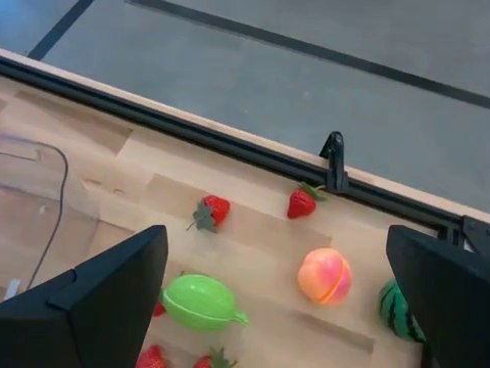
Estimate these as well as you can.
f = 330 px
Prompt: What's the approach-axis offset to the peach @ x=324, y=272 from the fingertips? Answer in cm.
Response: ~17.5 centimetres

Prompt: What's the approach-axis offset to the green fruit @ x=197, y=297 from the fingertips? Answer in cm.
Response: ~15.5 centimetres

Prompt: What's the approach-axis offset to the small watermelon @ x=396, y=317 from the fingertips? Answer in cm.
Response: ~14.3 centimetres

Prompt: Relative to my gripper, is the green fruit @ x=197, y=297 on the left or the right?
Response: left

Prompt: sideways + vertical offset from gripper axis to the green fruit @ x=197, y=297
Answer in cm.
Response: left 6.5 centimetres; down 15.1 centimetres

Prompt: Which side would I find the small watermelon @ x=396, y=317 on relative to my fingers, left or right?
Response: right

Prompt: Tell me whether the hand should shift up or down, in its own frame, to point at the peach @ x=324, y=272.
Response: down

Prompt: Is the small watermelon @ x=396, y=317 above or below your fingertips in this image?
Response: below

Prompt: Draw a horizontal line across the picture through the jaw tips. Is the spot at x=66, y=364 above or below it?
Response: below

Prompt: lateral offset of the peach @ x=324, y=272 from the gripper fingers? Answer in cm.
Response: right 5.5 centimetres

